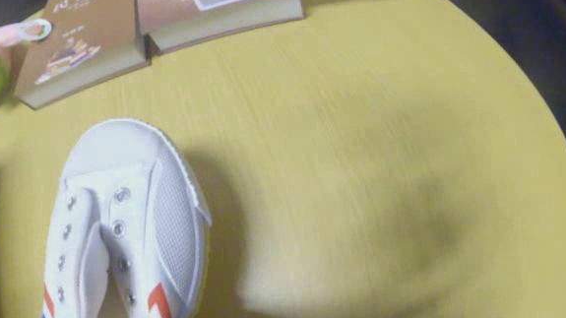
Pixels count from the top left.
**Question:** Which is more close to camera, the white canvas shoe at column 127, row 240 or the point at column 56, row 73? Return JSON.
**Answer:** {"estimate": "white canvas shoe at column 127, row 240"}

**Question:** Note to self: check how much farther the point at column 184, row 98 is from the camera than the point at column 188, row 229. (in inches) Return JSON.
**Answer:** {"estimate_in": 5.9}

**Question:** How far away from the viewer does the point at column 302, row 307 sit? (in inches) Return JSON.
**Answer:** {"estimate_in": 8.1}

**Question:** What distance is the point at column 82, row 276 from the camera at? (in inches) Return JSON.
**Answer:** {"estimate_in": 4.5}

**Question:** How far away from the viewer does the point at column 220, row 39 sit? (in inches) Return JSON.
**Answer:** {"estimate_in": 12.2}

